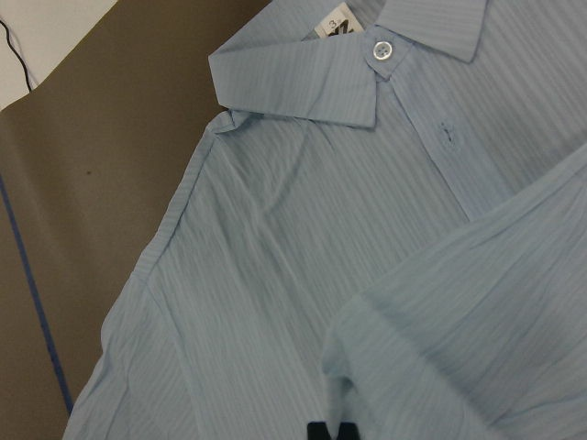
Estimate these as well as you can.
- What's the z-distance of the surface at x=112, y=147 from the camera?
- 37 centimetres.
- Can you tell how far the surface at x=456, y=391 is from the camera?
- 22 centimetres.
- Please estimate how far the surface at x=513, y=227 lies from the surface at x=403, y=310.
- 7 centimetres.
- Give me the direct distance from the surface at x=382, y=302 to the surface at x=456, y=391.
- 6 centimetres.
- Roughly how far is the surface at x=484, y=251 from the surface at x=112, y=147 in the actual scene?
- 31 centimetres.
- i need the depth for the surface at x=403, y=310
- 23 centimetres.
